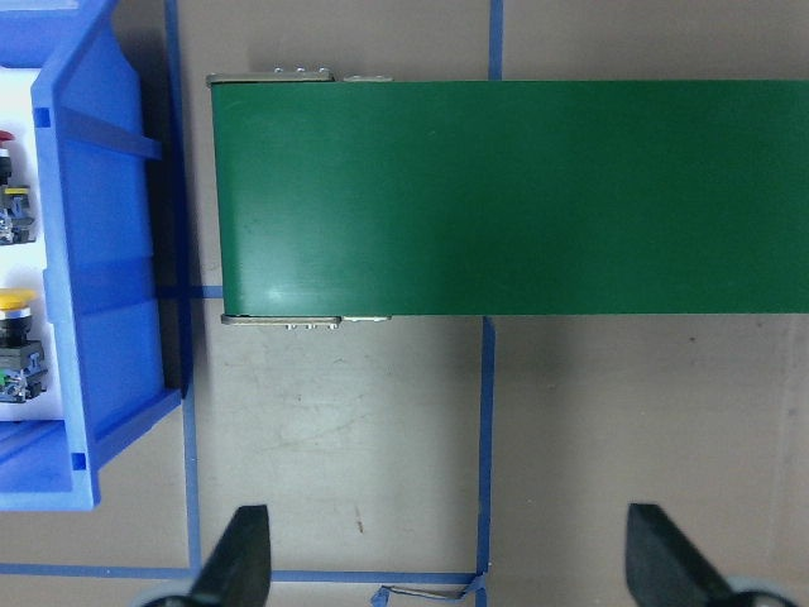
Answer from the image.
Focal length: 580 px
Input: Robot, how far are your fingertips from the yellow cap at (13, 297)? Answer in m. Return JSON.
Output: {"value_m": 0.41}
